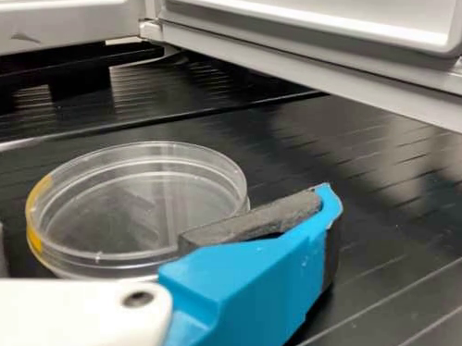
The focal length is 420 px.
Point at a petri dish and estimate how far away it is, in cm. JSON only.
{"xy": [134, 207], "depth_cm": 20.5}
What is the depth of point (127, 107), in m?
0.340
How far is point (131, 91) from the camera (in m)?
0.379
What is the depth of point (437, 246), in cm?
19.5
